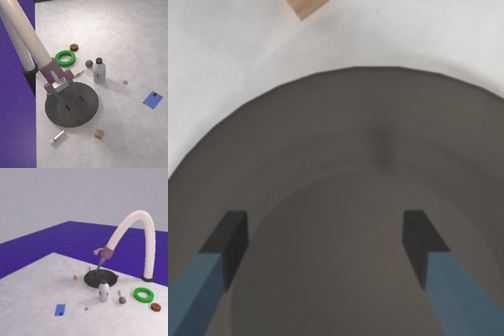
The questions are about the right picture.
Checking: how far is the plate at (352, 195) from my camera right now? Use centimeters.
Estimated at 19.4 cm.
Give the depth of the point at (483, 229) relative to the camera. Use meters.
The camera is 0.176 m from the point at (483, 229).
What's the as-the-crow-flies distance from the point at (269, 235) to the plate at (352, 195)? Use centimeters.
They're about 5.1 cm apart.
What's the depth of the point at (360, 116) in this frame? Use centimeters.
The camera is 19.1 cm from the point at (360, 116).
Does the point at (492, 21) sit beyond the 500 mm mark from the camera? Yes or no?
No
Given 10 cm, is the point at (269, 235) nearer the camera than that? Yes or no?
No
